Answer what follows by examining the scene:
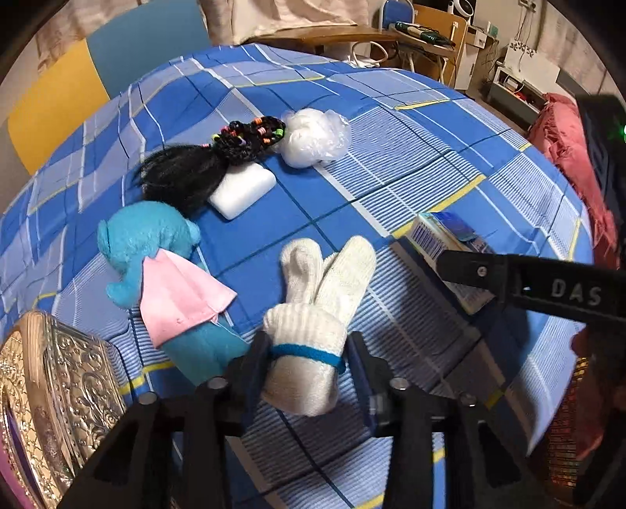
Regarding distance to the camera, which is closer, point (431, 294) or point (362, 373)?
point (362, 373)

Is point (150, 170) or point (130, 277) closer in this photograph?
point (130, 277)

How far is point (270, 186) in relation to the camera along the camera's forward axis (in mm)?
209

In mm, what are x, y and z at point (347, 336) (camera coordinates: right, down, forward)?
(20, 31, 116)

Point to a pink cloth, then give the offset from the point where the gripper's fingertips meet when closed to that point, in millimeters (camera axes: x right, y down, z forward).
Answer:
(180, 299), offset (-77, -19, 2)

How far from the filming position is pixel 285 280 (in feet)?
0.57

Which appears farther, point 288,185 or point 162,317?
point 288,185

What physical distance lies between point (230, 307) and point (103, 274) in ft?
0.52

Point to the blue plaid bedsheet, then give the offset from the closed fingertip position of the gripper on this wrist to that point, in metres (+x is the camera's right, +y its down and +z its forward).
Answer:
[391, 156], offset (0.090, -0.159, 0.094)

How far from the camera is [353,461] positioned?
0.375ft

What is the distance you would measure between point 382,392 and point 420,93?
1.519 feet

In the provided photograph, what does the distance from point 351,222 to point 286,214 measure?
5.5cm

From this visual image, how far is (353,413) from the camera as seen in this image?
0.424 feet

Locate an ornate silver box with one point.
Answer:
[66,375]

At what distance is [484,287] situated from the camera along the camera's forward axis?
10.0 centimetres

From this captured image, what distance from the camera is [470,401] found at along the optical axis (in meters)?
0.06

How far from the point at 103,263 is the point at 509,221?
435mm

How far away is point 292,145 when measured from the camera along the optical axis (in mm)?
197

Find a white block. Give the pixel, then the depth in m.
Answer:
[242,191], 0.197 m

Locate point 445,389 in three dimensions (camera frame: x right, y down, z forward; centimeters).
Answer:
(9.2, 7.8, 12.8)

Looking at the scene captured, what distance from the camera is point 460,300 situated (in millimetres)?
138
